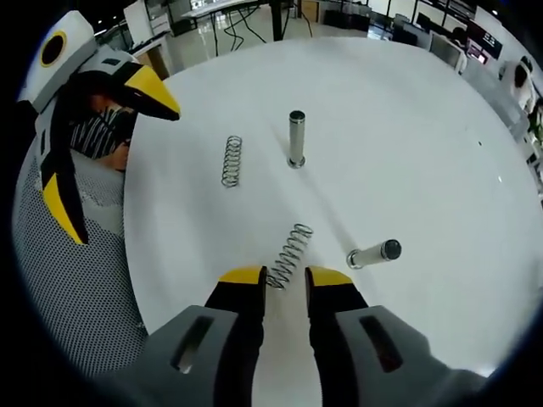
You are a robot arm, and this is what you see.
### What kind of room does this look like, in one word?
Office

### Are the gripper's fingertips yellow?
Yes, the fingertips are yellow.

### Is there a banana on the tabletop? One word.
No

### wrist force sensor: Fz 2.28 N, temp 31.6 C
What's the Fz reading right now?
Fz is 2.28 N

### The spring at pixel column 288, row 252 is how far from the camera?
13.4 centimeters.

